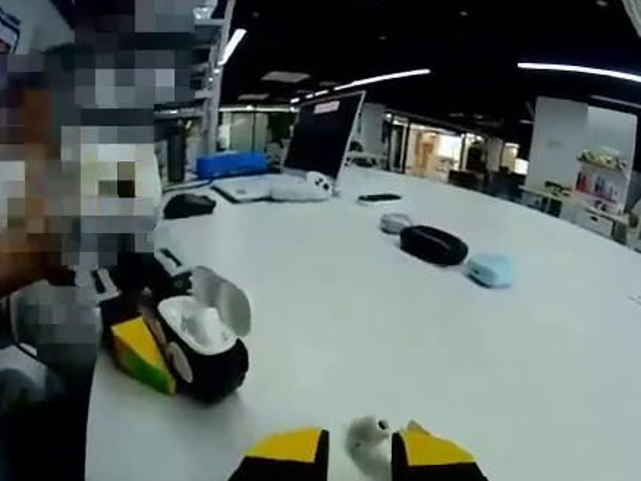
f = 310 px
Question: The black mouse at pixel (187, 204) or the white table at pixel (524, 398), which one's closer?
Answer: The white table is nearer the lens.

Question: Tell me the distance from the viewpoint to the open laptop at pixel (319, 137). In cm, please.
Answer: Approximately 81.7 centimeters.

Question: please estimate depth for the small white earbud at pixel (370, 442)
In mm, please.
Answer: Around 111 millimeters.

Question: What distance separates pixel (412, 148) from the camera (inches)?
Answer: Its depth is about 214.5 inches.

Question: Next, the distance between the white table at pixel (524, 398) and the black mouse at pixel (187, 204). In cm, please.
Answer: Roughly 54.3 centimeters in a straight line.

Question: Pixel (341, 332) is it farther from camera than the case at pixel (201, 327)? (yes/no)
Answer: Yes

